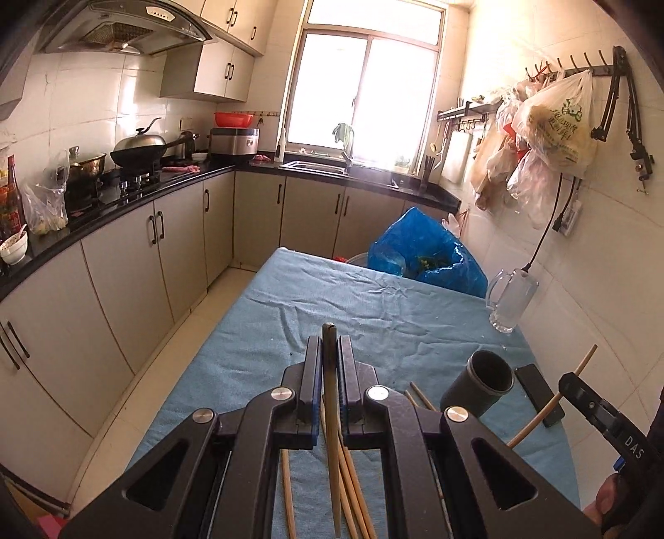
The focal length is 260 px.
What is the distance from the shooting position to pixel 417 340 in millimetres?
471

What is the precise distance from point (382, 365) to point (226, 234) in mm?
1524

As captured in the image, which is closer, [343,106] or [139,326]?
[139,326]

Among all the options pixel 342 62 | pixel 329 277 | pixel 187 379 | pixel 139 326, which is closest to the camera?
pixel 187 379

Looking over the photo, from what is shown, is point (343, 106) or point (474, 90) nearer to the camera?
point (474, 90)

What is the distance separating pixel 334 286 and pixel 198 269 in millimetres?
1107

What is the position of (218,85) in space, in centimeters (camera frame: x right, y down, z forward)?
(-74.8, -129.1, 122.6)

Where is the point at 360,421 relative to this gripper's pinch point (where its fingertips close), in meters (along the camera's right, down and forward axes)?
(0.010, 0.011, -0.060)

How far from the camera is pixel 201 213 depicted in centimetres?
124.4

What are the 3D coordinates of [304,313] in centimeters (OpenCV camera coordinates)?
(-4.8, 6.8, 48.0)

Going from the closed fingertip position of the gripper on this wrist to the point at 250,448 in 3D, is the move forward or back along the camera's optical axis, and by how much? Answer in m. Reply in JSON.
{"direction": "back", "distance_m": 0.076}

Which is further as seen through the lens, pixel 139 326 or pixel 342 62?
pixel 342 62

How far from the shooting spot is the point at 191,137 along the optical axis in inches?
35.47

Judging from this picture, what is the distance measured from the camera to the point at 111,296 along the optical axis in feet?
2.255

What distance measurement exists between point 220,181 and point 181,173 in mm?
275

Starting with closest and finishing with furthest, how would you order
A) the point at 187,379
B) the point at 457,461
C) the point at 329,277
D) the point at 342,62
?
the point at 457,461
the point at 187,379
the point at 329,277
the point at 342,62

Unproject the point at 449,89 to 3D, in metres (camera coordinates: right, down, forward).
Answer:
(0.942, -1.482, 1.440)

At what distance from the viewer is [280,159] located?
167.4 cm

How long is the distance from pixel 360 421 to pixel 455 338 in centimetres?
50.1

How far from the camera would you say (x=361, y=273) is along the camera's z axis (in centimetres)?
64.9

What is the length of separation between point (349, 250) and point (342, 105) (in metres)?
1.223

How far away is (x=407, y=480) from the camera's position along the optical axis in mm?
44

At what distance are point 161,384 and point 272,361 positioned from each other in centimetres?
96.4

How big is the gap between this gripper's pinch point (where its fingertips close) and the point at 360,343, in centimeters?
32.5

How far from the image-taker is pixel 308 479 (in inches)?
8.83

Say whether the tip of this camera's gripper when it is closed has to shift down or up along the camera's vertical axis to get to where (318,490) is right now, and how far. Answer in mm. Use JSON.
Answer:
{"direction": "down", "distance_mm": 207}

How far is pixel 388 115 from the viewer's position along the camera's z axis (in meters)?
1.716
